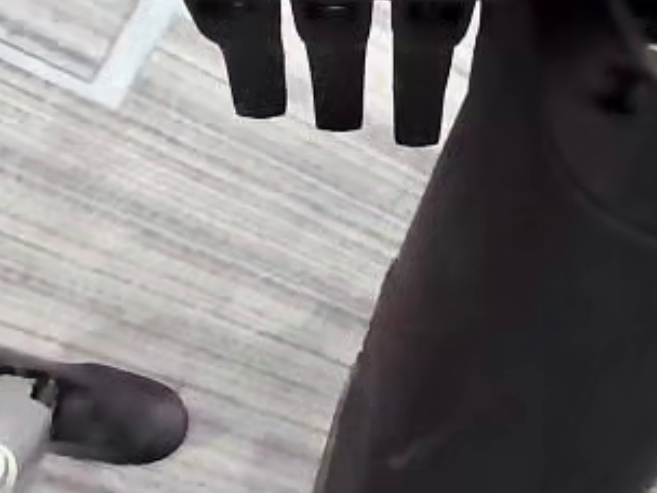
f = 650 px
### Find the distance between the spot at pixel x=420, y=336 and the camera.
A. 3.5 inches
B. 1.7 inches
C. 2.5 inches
A

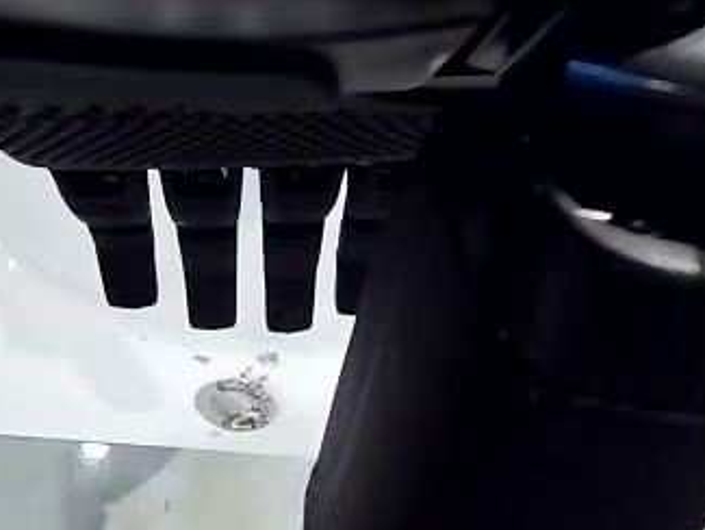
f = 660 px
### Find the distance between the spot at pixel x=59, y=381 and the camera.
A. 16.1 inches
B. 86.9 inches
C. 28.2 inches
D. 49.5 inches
A

